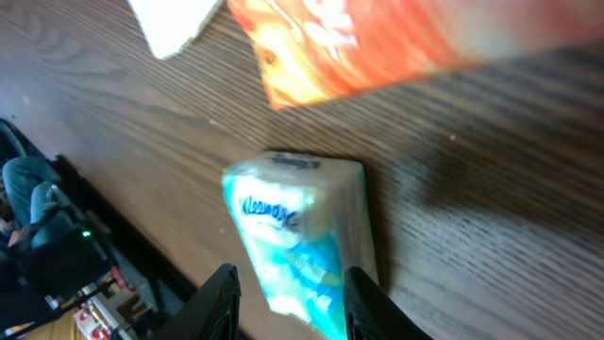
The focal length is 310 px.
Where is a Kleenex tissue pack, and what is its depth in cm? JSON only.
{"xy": [294, 194], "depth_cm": 9.9}
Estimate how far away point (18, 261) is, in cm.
28.8
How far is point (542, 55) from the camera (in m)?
0.07
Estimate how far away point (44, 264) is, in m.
0.30
